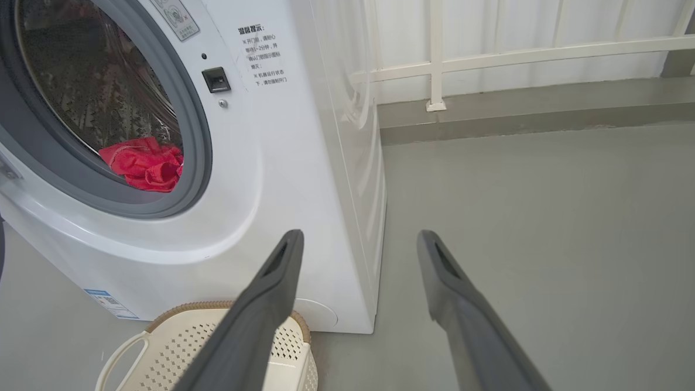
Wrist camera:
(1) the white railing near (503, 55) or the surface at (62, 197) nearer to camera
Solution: The surface at (62, 197), by the look of it.
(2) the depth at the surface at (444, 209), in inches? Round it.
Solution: 29 in.
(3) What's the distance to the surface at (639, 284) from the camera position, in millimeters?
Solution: It's 491 mm away.
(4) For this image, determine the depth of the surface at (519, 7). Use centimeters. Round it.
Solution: Somewhere near 87 cm.
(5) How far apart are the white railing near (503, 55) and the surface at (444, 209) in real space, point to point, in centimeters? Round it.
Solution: Straight line: 63 cm.
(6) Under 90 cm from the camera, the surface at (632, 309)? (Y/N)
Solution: Y
